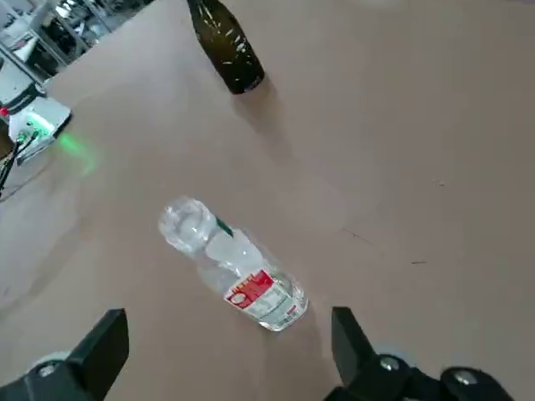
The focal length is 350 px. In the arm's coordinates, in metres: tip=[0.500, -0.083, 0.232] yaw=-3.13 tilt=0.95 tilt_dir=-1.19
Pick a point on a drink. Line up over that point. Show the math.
Drink: at (233, 265)
Where the gripper would land: below the picture
Gap right in the picture: about -0.057 m
Gap up in the picture: about 0.086 m
Picture right, in the arm's axes = (cos(yaw), sin(yaw)) = (cos(-3.13), sin(-3.13)) = (-1.000, -0.012)
Picture up, in the arm's axes = (-sin(yaw), cos(yaw)) = (0.012, -1.000)
Move = gap right * picture right + gap up * picture up = -0.057 * (-1.000, -0.012) + 0.086 * (0.012, -1.000) = (0.058, -0.085) m
New position = tip + move = (0.500, -0.083) + (0.058, -0.085) = (0.558, -0.168) m
Length of the move = sqrt(0.058^2 + (-0.085)^2) = 0.103 m
Lined up before moving (within 0.02 m)? 0.103 >= 0.02, so no
